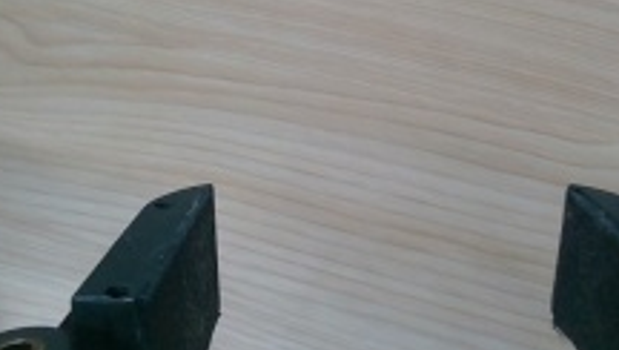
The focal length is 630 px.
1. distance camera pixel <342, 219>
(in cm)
18.6 cm
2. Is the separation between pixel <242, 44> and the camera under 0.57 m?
yep
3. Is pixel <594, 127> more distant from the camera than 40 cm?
nope
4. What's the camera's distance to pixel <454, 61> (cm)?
22.3 cm
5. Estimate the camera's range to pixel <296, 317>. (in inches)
6.6 in
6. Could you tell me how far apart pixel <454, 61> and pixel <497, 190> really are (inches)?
2.3 in
